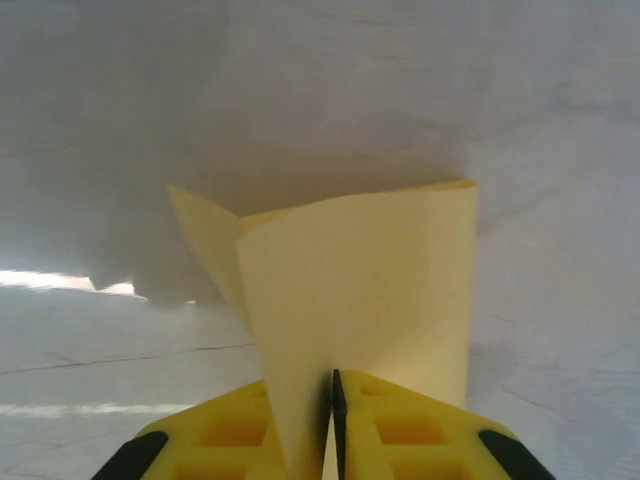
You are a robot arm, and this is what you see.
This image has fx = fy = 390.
Prompt: how far r the fingers from the paper seen at (354, 282)
Roughly is fine. Spell it out.
Response: Three centimetres.

